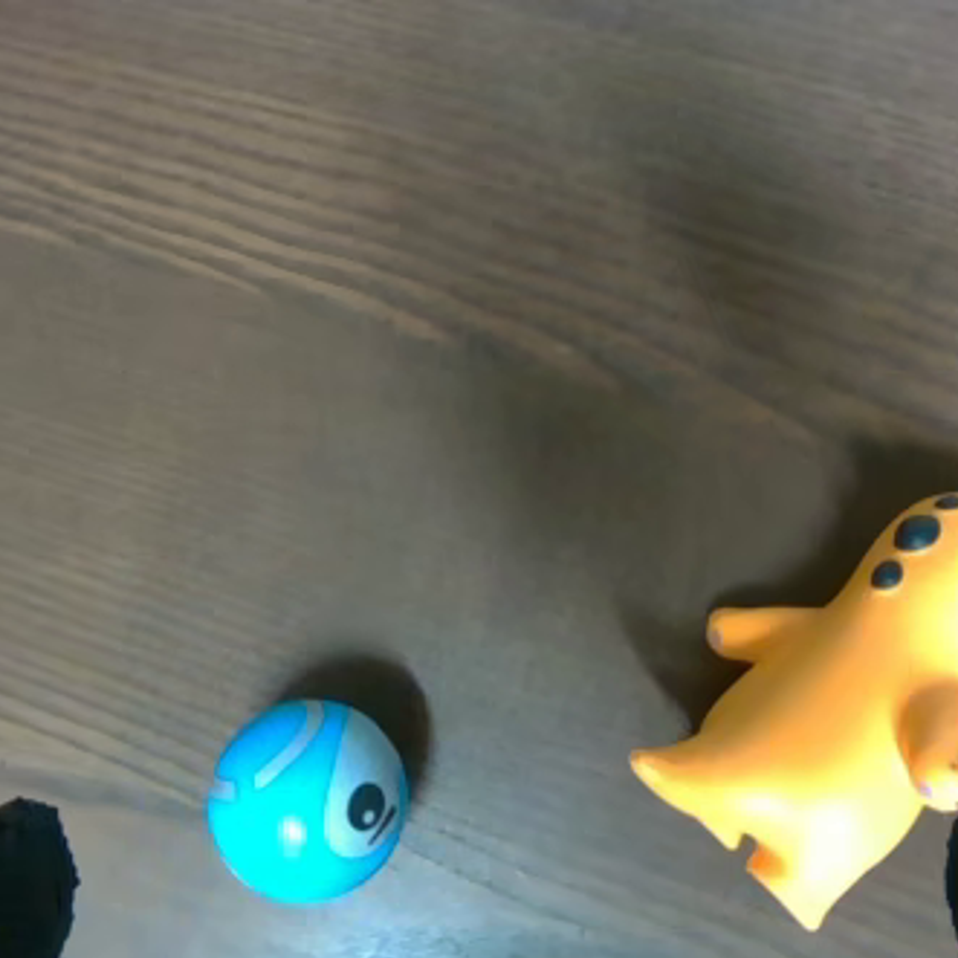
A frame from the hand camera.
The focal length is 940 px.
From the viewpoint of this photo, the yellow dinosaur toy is 0.257 m away.
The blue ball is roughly 0.056 m across.
